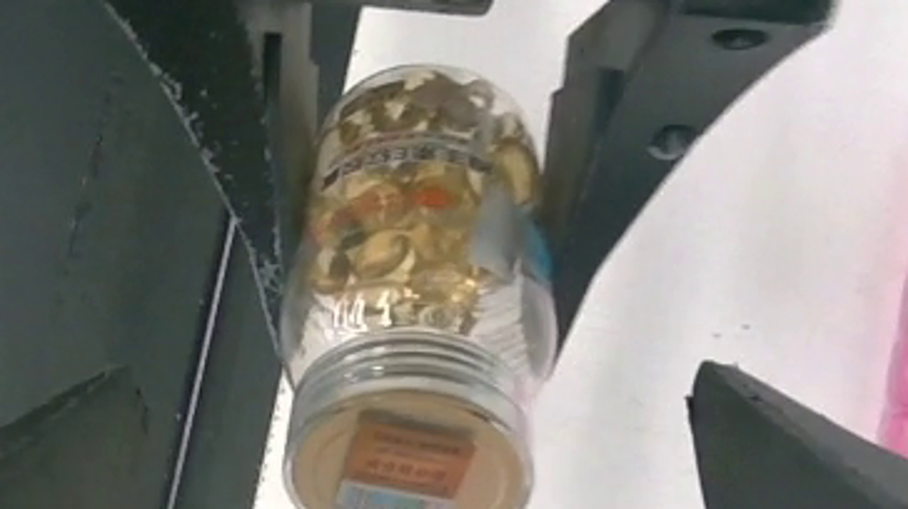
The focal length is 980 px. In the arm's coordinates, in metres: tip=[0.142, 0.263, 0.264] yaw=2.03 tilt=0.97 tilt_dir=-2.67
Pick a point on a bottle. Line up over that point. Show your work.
Bottle: pixel (415, 320)
Going straight down, the gripper lands at: (418, 392)
Error right in the picture ≈ -0.001 m
Error up in the picture ≈ 0.011 m
Picture right, in the arm's axes = (cos(yaw), sin(yaw)) = (cos(2.03), sin(2.03)) = (-0.443, 0.896)
Picture up, in the arm's axes = (-sin(yaw), cos(yaw)) = (-0.896, -0.443)
Move = error right · picture right + error up · picture up = -0.001 · (-0.443, 0.896) + 0.011 · (-0.896, -0.443) = (-0.009, -0.006) m
Target = tip + move = (0.142, 0.263) + (-0.009, -0.006) = (0.133, 0.257) m
Distance to move = √((-0.009)² + (-0.006)²) = 0.011 m
Lined up before the move (within 0.02 m)? 0.011 < 0.02, so yes
